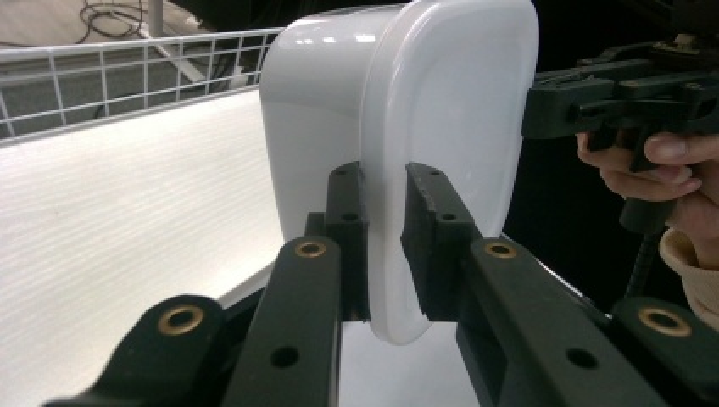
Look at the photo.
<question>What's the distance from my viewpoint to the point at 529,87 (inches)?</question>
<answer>Maybe 7.0 in.</answer>
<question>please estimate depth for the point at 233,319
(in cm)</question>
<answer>The camera is 6.5 cm from the point at 233,319.</answer>
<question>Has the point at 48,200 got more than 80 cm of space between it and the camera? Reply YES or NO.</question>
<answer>NO.</answer>
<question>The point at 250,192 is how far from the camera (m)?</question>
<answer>Around 0.494 m.</answer>
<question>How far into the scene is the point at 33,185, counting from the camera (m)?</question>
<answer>The point at 33,185 sits about 0.391 m away.</answer>
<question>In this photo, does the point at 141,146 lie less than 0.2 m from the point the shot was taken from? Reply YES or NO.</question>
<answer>NO.</answer>
